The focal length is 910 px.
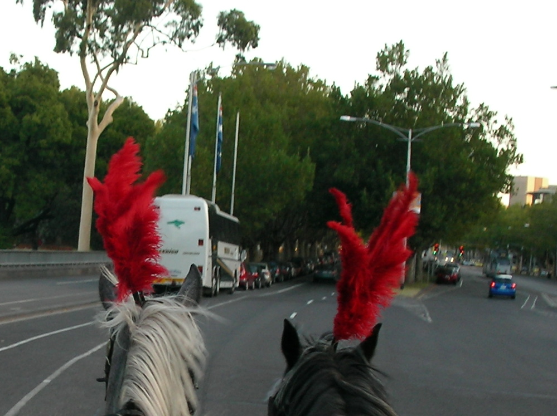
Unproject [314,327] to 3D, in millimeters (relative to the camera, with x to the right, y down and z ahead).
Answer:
(844, 2890, 22277)

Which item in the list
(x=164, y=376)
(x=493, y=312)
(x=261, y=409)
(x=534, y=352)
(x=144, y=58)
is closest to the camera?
(x=164, y=376)

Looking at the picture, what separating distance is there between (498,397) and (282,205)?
147ft

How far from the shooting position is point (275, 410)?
3961mm

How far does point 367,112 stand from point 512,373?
1765 inches

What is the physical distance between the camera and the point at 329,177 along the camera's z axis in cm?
6100

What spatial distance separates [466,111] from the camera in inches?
2434

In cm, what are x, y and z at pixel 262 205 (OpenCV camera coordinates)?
(-102, -12, 5709)

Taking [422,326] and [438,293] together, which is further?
[438,293]

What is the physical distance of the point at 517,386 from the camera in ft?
48.3

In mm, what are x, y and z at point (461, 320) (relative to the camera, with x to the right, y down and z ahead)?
(5855, 3679, 30541)

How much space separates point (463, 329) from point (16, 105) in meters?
39.5

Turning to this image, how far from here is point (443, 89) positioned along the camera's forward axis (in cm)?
6112

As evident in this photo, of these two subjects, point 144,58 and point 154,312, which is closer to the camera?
point 154,312

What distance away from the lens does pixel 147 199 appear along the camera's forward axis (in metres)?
4.47

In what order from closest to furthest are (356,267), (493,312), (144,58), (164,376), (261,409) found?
(164,376) < (356,267) < (261,409) < (493,312) < (144,58)

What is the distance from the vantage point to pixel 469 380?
1511cm

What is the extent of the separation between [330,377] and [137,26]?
41042mm

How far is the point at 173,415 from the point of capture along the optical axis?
11.3 ft

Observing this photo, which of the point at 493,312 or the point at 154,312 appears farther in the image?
the point at 493,312

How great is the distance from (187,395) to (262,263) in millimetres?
47109

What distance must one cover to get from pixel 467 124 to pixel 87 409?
51017mm

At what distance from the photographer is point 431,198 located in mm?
58011
